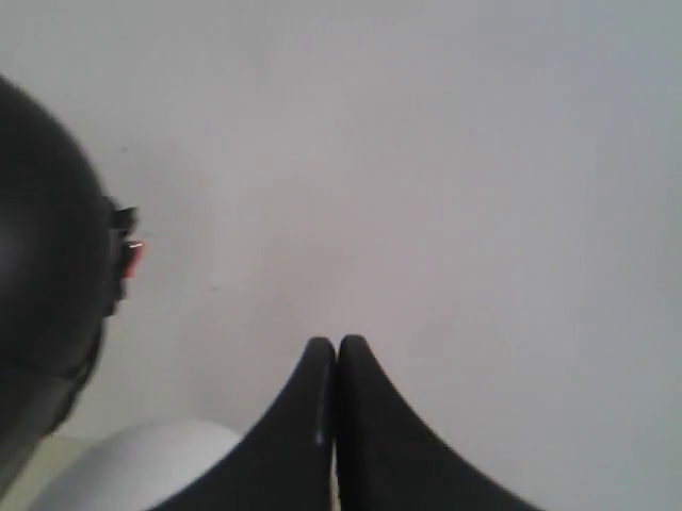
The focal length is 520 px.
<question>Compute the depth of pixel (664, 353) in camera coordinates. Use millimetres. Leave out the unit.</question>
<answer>579</answer>
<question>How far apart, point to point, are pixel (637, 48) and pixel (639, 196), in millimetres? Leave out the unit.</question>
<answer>151</answer>
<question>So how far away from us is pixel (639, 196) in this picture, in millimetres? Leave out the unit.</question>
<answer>553</answer>
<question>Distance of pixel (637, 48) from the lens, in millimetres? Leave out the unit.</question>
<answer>540</answer>
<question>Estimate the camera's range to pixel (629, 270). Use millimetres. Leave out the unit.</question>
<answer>572</answer>
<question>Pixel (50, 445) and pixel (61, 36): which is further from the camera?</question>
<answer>pixel (50, 445)</answer>
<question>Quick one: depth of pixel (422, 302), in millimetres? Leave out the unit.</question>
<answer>669</answer>
